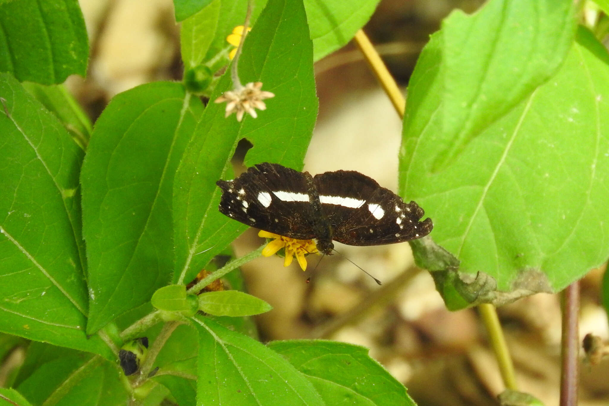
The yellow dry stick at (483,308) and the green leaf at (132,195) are 7.8 cm apart.
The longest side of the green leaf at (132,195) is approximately 4.3 cm.
